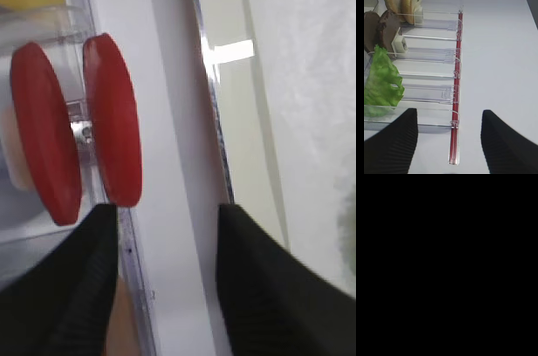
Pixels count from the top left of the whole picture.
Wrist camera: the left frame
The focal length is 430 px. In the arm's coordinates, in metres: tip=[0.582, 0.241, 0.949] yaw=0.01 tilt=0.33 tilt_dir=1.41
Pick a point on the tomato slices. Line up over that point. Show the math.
Tomato slices: at (48, 134)
Going straight down, the gripper lands at: (153, 172)
Offset right in the picture ≈ -0.047 m
Offset up in the picture ≈ 0.025 m
Picture right, in the arm's axes = (cos(yaw), sin(yaw)) = (cos(0.01), sin(0.01)) = (1.000, 0.010)
Picture up, in the arm's axes = (-sin(yaw), cos(yaw)) = (-0.010, 1.000)
Move = offset right × picture right + offset up × picture up = -0.047 × (1.000, 0.010) + 0.025 × (-0.010, 1.000) = (-0.047, 0.025) m
Target = tip + move = (0.582, 0.241) + (-0.047, 0.025) = (0.535, 0.266) m
Length of the move = √((-0.047)² + 0.025²) = 0.053 m
Lined up already (within 0.02 m)? 0.053 ≥ 0.02, so no
